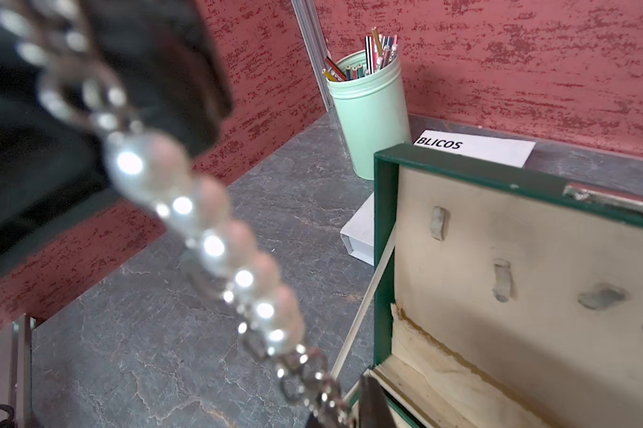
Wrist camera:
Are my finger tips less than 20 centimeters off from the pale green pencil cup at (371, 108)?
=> No.
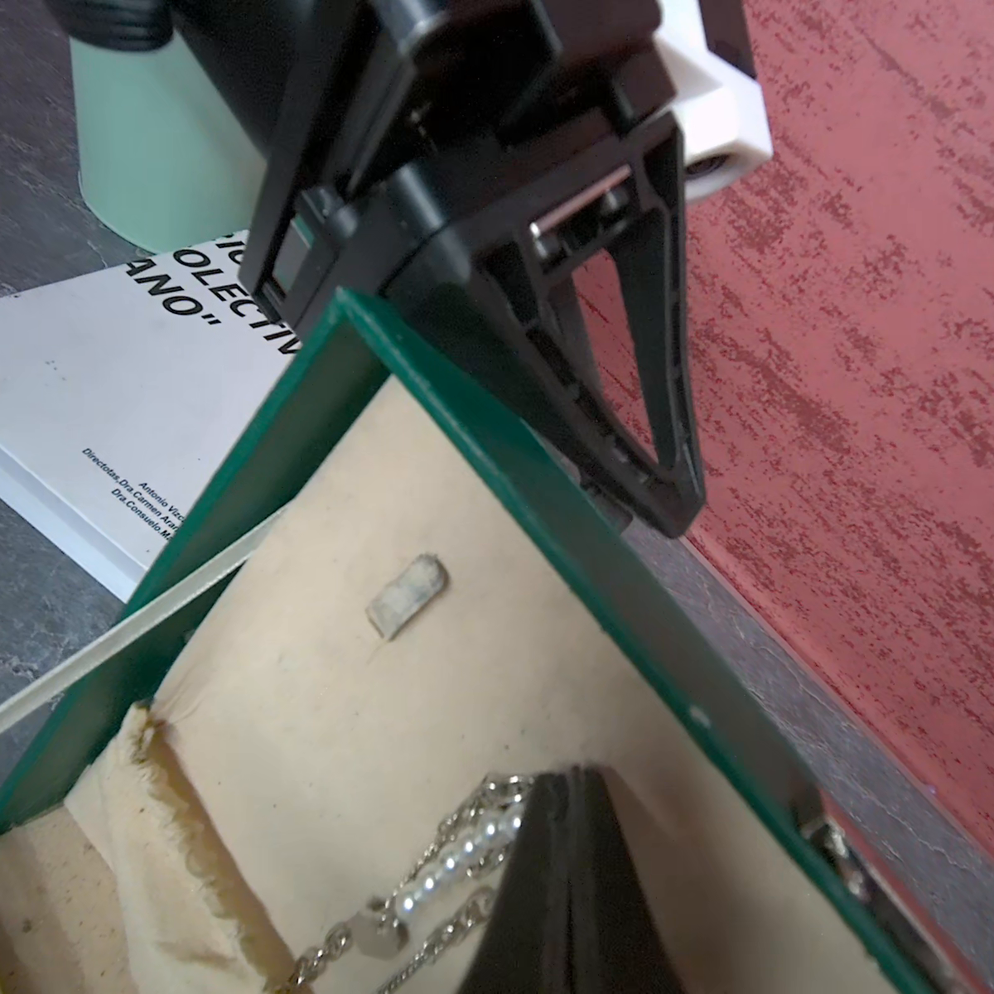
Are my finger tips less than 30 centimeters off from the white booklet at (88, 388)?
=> Yes.
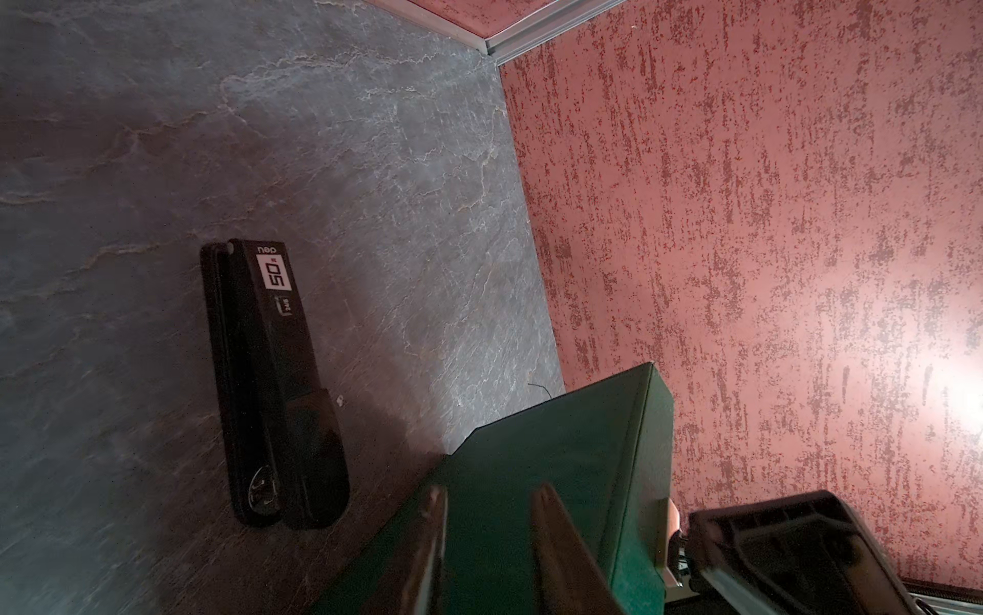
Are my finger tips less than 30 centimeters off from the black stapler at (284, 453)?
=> Yes.
